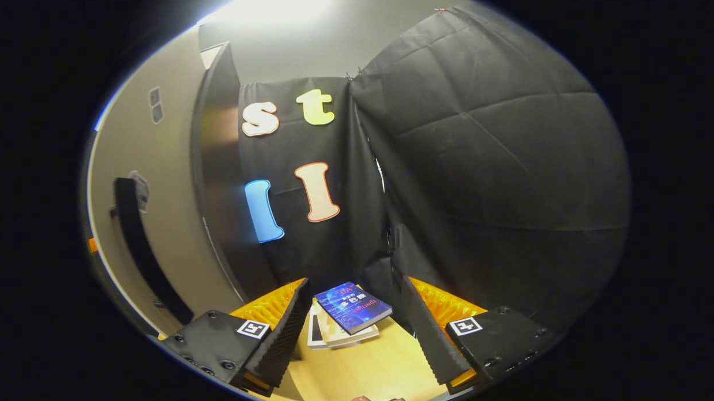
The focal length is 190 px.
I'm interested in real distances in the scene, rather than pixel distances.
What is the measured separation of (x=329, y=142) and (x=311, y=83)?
0.47 metres

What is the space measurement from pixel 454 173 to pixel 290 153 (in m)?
0.70

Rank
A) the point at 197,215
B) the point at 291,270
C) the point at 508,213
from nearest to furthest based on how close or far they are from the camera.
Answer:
1. the point at 197,215
2. the point at 508,213
3. the point at 291,270

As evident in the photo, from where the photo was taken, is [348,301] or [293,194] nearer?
[348,301]

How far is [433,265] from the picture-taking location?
73.1 centimetres

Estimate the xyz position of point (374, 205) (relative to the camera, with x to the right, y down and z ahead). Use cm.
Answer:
(8.8, 2.8, 91.8)

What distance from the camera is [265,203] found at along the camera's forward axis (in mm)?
725

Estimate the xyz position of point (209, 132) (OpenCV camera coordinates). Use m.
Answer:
(-0.294, -0.157, 0.258)

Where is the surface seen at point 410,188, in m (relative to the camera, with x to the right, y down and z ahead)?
(0.217, -0.055, 0.731)

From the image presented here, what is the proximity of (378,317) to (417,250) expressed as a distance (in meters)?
0.45

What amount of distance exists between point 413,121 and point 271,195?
0.68 metres

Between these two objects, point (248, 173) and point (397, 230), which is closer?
point (248, 173)

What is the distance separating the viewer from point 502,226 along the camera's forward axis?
0.40 meters

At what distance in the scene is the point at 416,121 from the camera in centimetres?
58.0

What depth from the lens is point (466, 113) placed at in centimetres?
39.8

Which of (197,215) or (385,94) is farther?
(385,94)

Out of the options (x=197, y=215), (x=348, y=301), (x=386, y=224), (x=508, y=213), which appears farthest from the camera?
(x=386, y=224)

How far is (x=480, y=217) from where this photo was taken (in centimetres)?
46.6

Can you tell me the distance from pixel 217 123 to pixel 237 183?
0.22 m

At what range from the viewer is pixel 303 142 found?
843mm

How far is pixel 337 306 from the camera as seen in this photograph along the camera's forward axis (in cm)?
53.3

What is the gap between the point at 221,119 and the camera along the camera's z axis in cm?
32.2

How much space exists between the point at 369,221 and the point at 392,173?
0.30 metres
